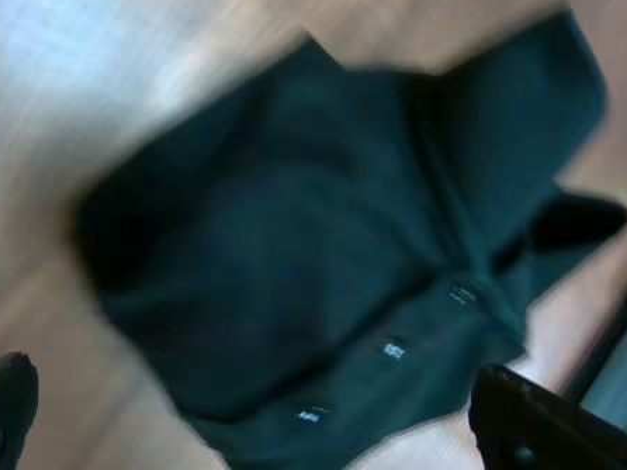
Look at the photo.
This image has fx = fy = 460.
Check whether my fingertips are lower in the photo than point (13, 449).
No.
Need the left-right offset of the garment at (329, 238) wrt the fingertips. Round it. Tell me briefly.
3 cm to the right, approximately.
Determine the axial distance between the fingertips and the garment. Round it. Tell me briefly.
Roughly 9 cm ahead of the tips.
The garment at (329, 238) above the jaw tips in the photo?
Yes.
